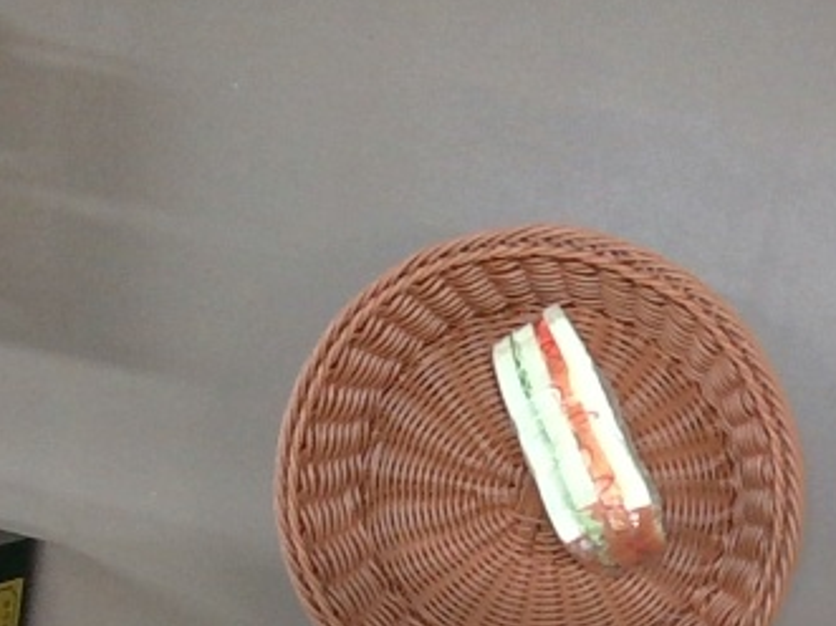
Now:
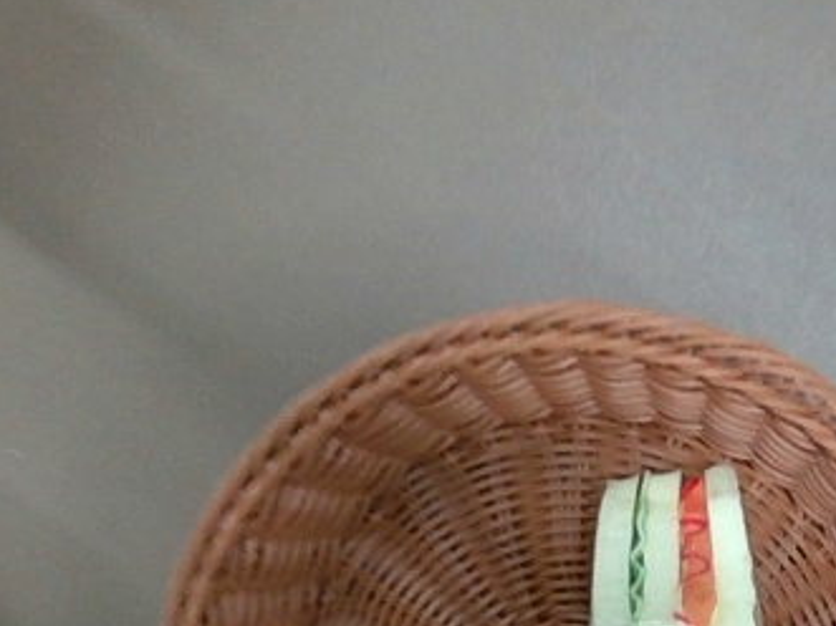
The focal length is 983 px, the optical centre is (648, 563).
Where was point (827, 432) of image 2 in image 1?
[592, 255]
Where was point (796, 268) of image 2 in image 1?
[552, 184]
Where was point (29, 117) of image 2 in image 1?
[87, 291]
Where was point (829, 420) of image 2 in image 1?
[590, 248]
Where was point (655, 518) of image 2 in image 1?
[524, 348]
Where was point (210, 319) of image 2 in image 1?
[233, 361]
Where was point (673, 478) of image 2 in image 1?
[527, 326]
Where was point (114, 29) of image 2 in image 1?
[116, 219]
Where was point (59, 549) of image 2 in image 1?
[199, 540]
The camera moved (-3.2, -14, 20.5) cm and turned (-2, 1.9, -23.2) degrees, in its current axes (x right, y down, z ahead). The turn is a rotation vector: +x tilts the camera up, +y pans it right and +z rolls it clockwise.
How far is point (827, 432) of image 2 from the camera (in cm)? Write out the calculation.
In image 1: (592, 255)
Lens distortion: small
Corrected for the turn = (592, 255) rotated by (2, -1.9, 23.2) degrees = (694, 214)
Shift in y = 214 − 432 = -218 px
Pixels from centre = 214 − 563 = -349 px
Depth = (focal length × move down − pixels from centre × move ahead) / shift = (983 × (-14) − (-349) × 20.5) / (-218) = (-13762 − (-7154.5)) / (-218) = -6607.5 / (-218) = 30.3 cm
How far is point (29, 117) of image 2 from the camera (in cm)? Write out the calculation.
In image 1: (87, 291)
Lens distortion: small
Corrected for the turn = (87, 291) rotated by (2, -1.9, 23.2) degrees = (201, 36)
Shift in x = 201 − 29 = 172 px
Pixels from centre = 201 − 648 = -447 px
Depth = (focal length × move right − pixels from centre × move ahead) / shift = (983 × (-3.2) − (-447) × 20.5) / 172 = (-3145.6 − (-9163.5)) / 172 = 6017.9 / 172 = 35.0 cm
